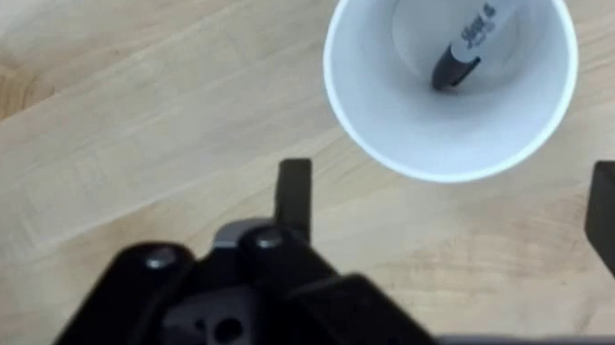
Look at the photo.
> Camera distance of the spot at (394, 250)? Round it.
37 cm
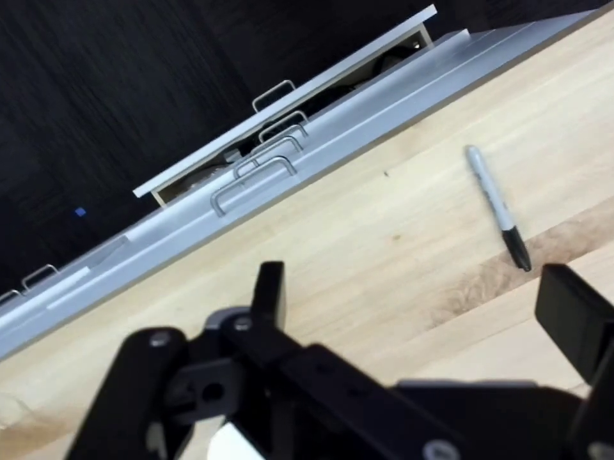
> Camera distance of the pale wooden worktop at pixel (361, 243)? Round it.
45 cm
